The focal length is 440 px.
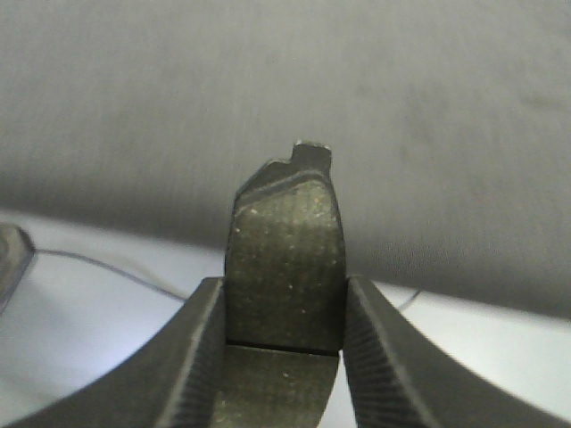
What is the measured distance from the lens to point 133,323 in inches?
42.56

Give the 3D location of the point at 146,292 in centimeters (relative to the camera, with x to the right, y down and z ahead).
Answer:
(-35.0, 24.4, 111.0)

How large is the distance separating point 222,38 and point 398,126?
19.6 centimetres

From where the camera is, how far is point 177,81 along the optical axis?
41.2cm

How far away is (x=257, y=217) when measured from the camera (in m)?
0.122

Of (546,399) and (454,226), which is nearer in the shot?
(454,226)

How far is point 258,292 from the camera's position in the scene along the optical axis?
0.396ft

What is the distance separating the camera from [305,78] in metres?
0.432

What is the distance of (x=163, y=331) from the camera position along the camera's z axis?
0.297 ft

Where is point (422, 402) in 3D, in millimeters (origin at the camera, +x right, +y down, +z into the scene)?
(20, 30, 63)

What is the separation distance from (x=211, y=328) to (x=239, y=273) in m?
0.023

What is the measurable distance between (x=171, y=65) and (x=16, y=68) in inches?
5.46

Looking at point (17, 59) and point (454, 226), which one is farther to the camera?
point (17, 59)

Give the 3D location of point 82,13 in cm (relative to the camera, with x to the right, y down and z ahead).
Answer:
(-20.6, -18.5, 45.0)

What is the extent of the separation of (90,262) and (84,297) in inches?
3.41

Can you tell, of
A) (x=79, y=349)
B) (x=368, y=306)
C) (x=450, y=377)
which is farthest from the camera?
(x=79, y=349)

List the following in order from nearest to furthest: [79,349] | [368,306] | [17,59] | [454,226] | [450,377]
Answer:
[450,377] < [368,306] < [454,226] < [17,59] < [79,349]

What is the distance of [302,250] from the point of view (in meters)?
0.122

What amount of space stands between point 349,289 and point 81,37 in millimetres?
418

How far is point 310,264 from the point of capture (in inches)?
4.79

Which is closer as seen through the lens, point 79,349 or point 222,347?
point 222,347

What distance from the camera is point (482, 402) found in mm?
64

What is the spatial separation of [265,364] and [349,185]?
0.886ft
